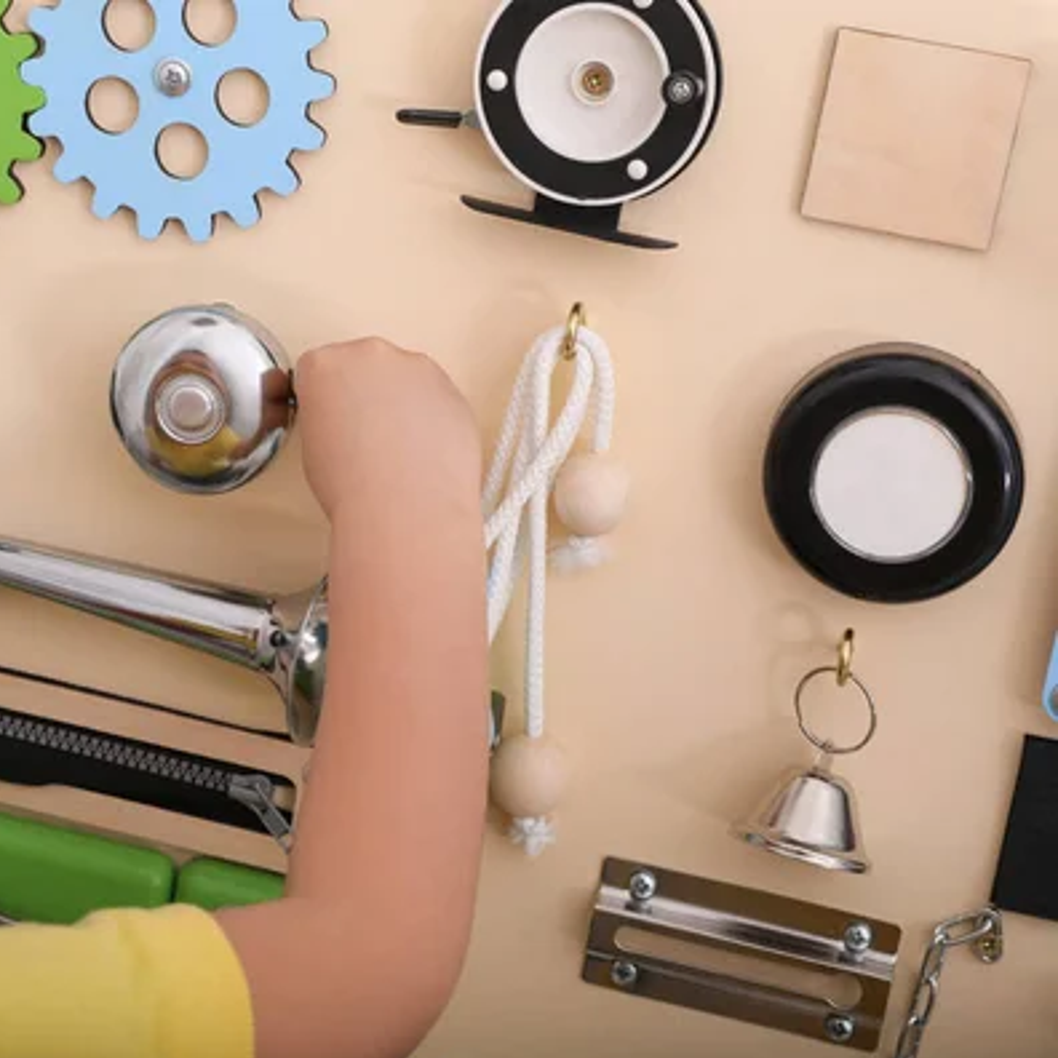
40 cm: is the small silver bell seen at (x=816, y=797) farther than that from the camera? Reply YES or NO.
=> YES.
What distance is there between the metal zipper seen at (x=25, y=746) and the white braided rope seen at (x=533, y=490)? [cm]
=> About 18.4 cm.
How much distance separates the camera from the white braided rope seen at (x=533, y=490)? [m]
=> About 0.773 m.
